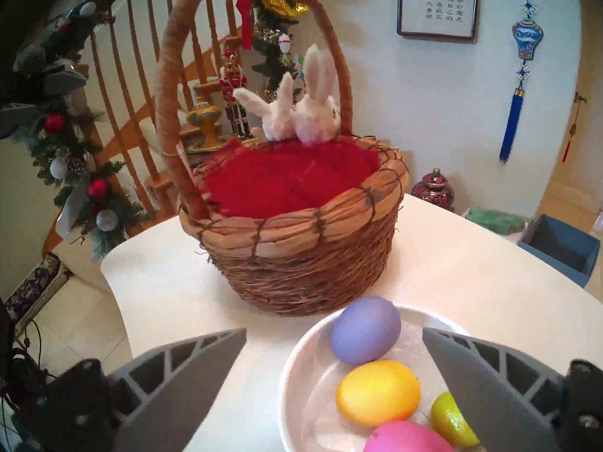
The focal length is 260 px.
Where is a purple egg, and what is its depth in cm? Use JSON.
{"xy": [366, 329], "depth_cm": 16.4}
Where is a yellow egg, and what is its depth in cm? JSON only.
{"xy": [378, 393], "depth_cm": 15.0}
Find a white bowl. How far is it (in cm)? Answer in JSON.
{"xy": [323, 444], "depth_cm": 16.2}
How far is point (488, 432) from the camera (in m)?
0.07
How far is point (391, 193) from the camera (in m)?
0.20
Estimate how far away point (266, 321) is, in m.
0.26
